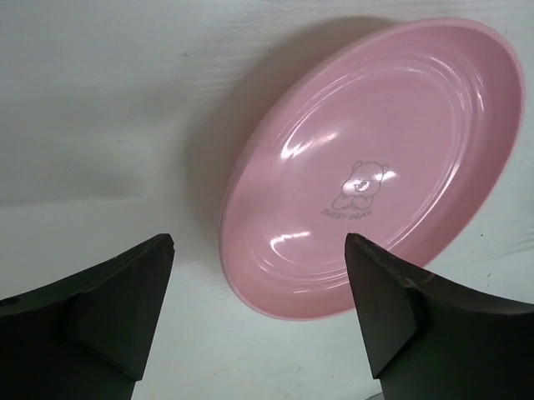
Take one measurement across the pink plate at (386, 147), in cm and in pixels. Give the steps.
Actual size ≈ 19.2 cm
Edges: (239, 296), (500, 36)
Size in pixels = sqrt((500 - 239)^2 + (296 - 36)^2) = 368 px
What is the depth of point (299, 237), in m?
0.208
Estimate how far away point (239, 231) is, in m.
0.177
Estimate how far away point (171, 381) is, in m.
0.255
